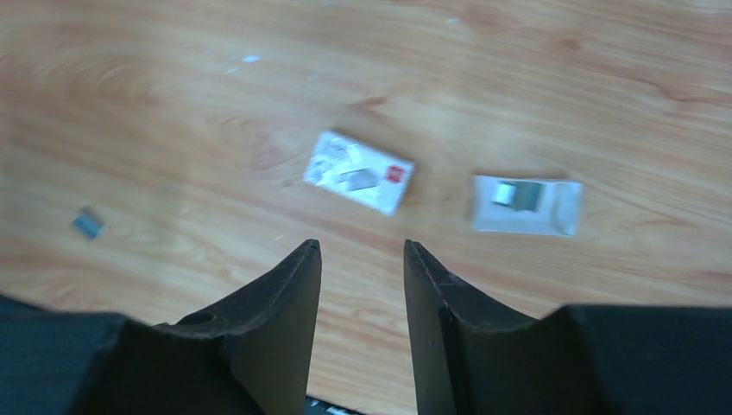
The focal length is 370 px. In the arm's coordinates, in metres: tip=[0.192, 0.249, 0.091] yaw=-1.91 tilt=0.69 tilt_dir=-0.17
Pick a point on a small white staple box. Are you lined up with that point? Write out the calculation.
Small white staple box: pixel (362, 173)
Where the gripper would land if it went straight down: (372, 209)
Error right in the image ≈ -0.003 m
Error up in the image ≈ 0.024 m
Image right, in the arm's axes = (cos(yaw), sin(yaw)) = (cos(-1.91), sin(-1.91)) = (-0.333, -0.943)
Image up, in the arm's axes = (-sin(yaw), cos(yaw)) = (0.943, -0.333)
Move = error right × image right + error up × image up = -0.003 × (-0.333, -0.943) + 0.024 × (0.943, -0.333) = (0.024, -0.005) m
New position = tip + move = (0.192, 0.249) + (0.024, -0.005) = (0.216, 0.244) m
Distance to move = √(0.024² + (-0.005)²) = 0.025 m
Lined up (within 0.02 m)? 0.025 ≥ 0.02, so no
